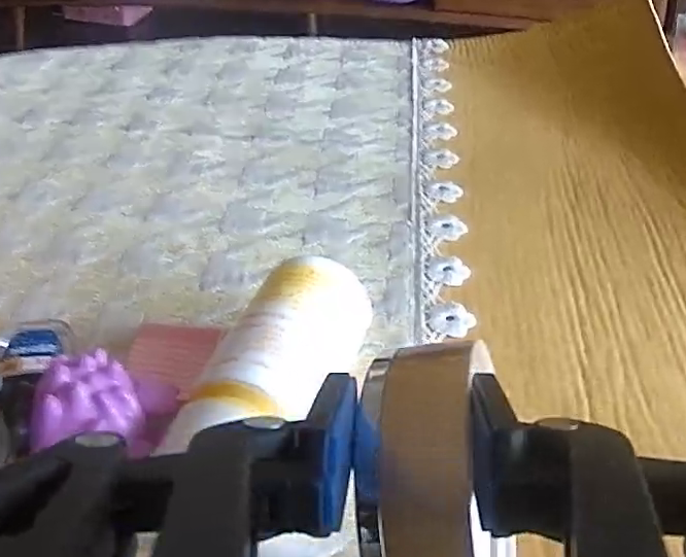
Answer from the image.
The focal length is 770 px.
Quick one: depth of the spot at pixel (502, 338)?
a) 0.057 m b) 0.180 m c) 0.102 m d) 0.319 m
d
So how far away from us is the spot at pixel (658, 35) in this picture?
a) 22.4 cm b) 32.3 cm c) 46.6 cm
c
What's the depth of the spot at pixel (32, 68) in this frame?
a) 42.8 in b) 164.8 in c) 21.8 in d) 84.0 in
c
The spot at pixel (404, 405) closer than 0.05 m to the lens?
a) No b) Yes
a
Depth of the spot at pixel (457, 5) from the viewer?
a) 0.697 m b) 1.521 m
b
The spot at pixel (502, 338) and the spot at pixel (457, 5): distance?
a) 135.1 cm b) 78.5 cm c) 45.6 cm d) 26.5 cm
a
